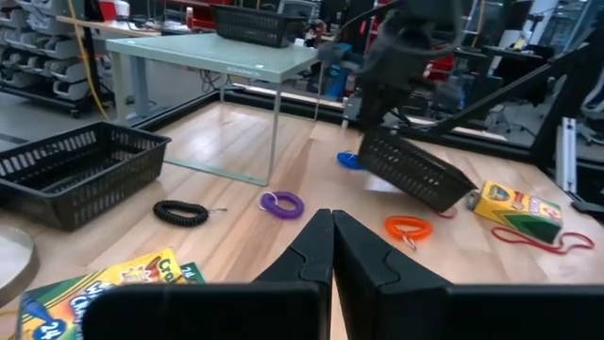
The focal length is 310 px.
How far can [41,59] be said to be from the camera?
7.873 ft

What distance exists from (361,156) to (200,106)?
16.28 inches

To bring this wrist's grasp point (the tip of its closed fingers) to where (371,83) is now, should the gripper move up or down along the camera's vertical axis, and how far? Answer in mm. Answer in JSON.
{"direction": "up", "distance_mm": 126}

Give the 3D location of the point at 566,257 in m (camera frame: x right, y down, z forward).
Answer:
(0.321, 0.103, 0.370)

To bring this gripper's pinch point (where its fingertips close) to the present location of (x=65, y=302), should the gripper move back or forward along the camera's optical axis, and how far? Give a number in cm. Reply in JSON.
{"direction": "forward", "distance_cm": 9.6}

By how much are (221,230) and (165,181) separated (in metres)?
0.124

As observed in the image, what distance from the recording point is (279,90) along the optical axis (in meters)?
0.362

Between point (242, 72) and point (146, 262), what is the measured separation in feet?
0.737

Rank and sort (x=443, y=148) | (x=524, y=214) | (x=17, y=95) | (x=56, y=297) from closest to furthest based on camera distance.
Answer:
(x=56, y=297)
(x=524, y=214)
(x=443, y=148)
(x=17, y=95)

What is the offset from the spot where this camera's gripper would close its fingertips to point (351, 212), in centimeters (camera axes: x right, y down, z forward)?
(5.0, 3.2, 28.0)

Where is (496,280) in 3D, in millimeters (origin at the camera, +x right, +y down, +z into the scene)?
(200, 113, 315)

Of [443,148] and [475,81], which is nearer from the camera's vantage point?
[443,148]

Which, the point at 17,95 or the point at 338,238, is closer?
the point at 338,238

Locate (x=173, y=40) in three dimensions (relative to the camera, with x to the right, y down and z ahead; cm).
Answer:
(-19.7, -19.9, 45.5)

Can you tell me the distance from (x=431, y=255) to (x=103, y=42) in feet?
10.049

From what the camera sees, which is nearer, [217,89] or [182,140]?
[182,140]

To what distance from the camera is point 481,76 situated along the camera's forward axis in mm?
3364

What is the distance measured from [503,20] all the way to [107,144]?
4208mm

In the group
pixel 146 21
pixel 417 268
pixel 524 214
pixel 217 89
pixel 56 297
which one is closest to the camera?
pixel 417 268

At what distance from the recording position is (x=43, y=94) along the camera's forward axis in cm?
245.3

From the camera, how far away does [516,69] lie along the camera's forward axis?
3359 millimetres

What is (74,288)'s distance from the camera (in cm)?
21.5

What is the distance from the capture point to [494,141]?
68.0cm

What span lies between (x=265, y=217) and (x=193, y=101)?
0.402 m

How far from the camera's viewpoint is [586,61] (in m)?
0.549

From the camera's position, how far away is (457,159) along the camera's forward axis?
1.995 ft

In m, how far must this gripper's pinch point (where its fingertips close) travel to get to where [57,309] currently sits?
0.209
